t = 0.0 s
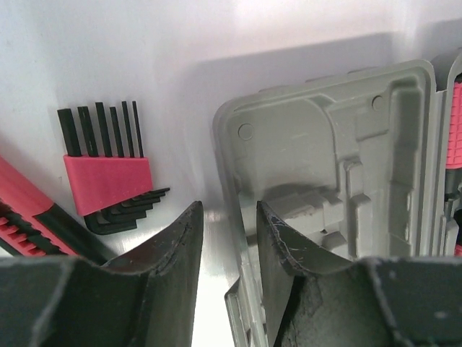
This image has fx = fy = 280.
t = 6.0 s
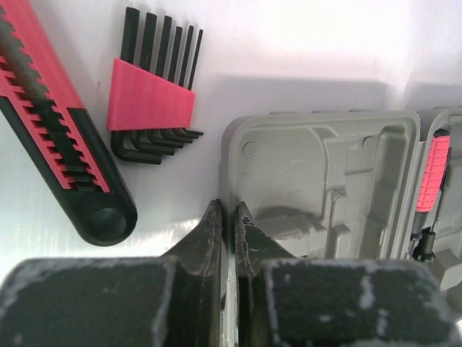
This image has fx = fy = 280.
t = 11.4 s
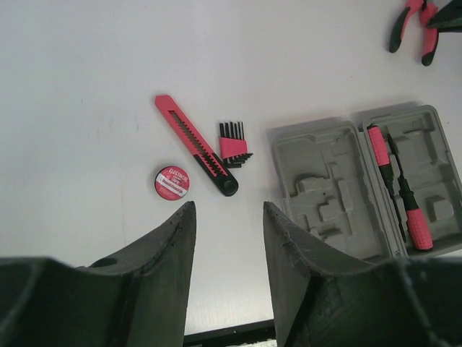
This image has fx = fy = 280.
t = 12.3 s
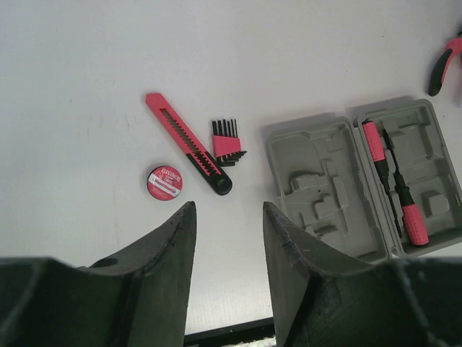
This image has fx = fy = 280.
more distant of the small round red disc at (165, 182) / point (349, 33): point (349, 33)
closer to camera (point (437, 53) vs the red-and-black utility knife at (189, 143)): the red-and-black utility knife at (189, 143)
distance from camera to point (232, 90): 14.9 in
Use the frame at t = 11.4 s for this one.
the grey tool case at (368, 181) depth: 14.6 in
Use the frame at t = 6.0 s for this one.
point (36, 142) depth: 3.9 in
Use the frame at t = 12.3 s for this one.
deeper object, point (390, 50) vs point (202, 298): point (390, 50)
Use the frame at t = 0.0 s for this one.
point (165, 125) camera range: 5.3 in
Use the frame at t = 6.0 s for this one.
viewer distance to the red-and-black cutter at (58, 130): 4.1 in
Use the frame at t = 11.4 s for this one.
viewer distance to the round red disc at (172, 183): 13.6 in
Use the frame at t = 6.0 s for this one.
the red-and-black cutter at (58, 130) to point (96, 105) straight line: 0.8 in
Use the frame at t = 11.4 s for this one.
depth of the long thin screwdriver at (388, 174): 14.7 in
